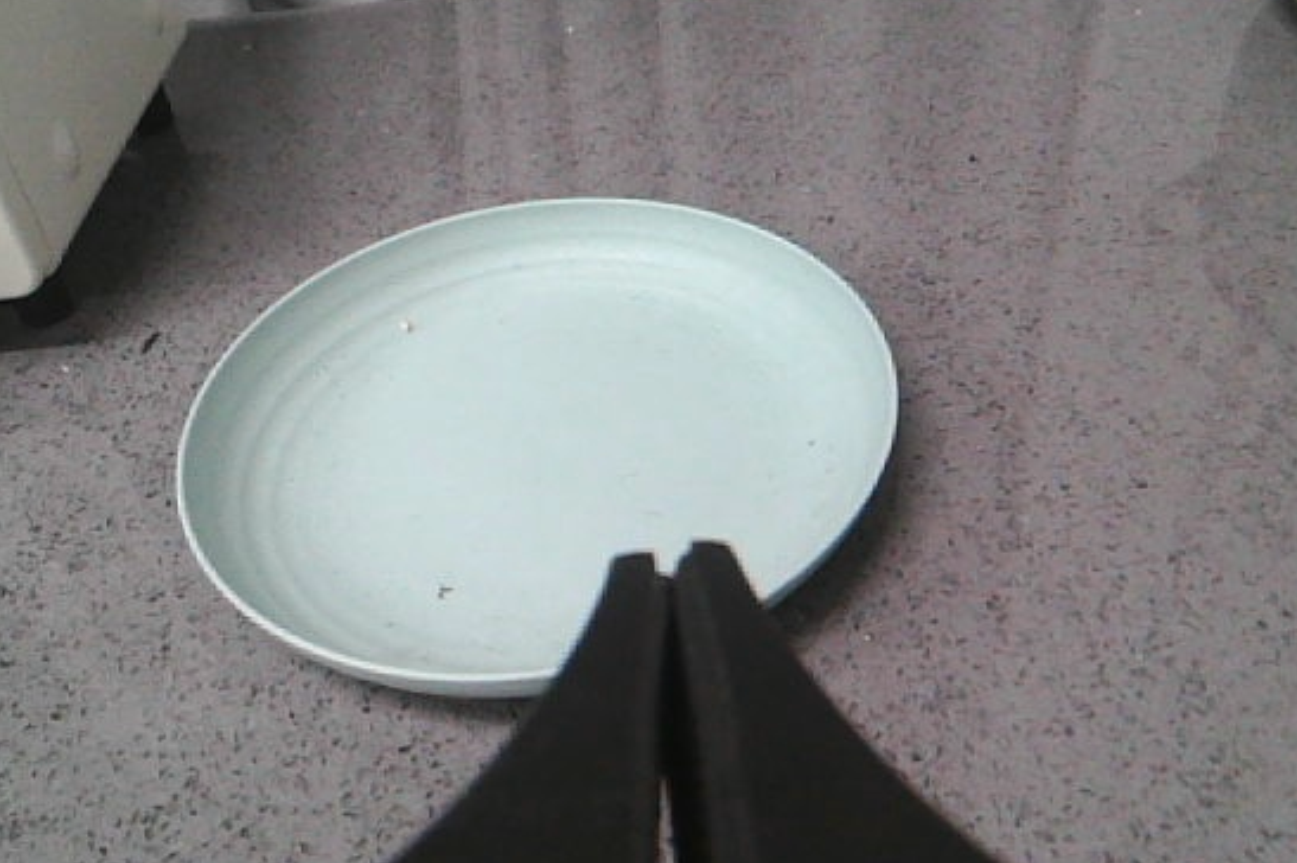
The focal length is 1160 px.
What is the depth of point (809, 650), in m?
0.284
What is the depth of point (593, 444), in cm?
34.2
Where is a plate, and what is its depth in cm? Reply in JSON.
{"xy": [513, 397], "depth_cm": 36.2}
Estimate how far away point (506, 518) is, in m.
0.321
